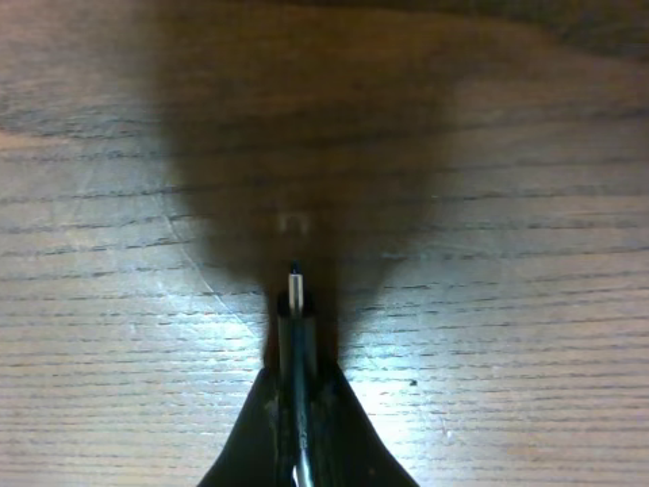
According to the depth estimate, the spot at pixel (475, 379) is 4 inches from the camera.
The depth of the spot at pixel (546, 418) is 4 inches.
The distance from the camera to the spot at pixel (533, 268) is 3 inches.
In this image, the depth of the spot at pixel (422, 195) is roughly 3 inches.
